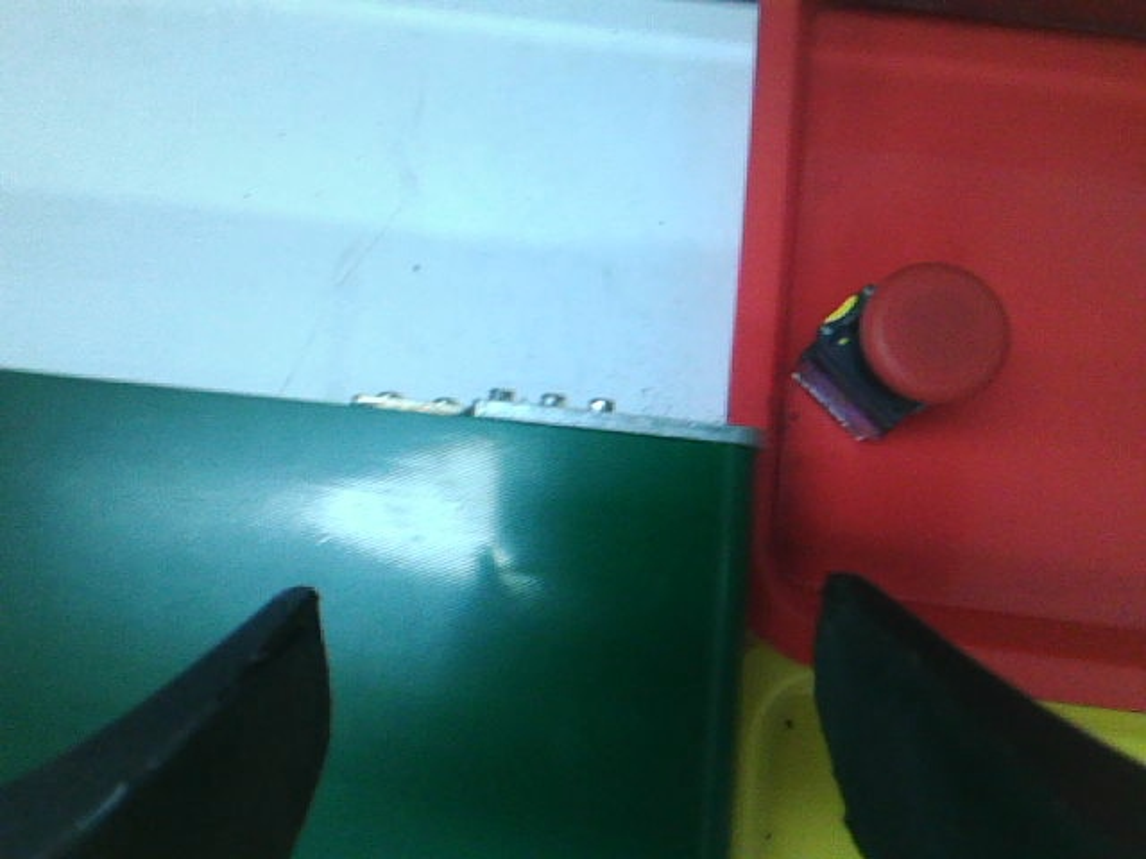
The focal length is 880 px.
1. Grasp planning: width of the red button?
0.037 meters
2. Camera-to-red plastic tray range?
0.316 meters
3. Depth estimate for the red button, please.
0.231 meters
